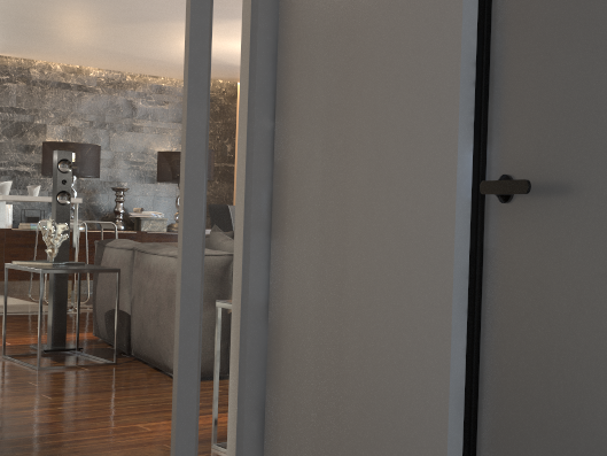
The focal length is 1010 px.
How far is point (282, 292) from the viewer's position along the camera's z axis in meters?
3.01

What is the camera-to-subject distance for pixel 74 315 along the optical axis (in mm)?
9082

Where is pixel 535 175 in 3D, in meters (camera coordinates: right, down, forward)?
(0.45, -0.10, 1.94)

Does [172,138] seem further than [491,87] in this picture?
Yes

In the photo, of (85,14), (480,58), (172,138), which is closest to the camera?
(480,58)

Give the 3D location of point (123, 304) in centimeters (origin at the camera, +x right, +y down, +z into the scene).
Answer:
(-109, 48, 655)

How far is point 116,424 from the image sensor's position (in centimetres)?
444

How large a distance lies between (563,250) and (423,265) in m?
0.45

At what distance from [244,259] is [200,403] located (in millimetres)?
440

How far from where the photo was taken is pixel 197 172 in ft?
9.83

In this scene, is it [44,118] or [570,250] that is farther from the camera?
[44,118]

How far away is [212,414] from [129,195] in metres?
9.50

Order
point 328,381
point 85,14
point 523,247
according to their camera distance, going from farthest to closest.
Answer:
point 85,14, point 328,381, point 523,247

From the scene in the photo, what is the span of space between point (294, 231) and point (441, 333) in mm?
877

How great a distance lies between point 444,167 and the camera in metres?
2.16

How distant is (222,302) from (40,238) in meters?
8.40

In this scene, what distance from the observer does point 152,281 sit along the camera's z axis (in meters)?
5.91

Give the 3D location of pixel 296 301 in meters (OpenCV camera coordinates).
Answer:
(-0.02, 0.21, 2.91)

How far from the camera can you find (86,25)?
9.24 metres

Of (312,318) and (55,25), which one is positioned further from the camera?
(55,25)

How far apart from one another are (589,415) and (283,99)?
158 cm

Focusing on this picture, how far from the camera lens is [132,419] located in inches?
179

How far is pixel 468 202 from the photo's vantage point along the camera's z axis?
2.12 meters
